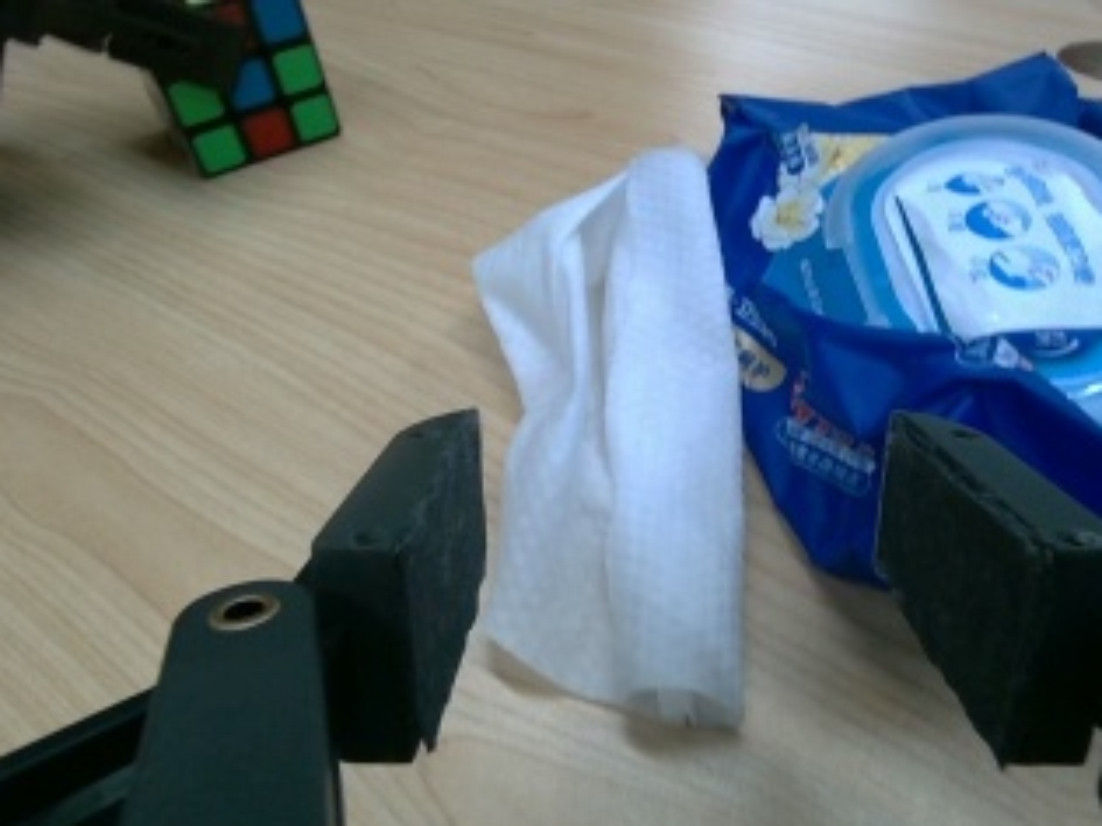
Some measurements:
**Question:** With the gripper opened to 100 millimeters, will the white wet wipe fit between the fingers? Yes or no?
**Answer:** yes

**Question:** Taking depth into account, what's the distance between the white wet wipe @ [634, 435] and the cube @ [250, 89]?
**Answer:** about 213 millimeters

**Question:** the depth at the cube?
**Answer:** about 274 millimeters

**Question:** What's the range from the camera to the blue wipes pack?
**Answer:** about 167 millimeters

